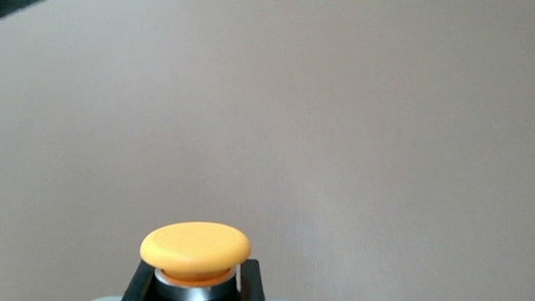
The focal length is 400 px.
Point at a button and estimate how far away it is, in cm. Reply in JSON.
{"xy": [196, 253], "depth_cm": 12.9}
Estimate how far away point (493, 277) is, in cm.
22.7
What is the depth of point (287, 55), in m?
0.403
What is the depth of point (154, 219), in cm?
32.4
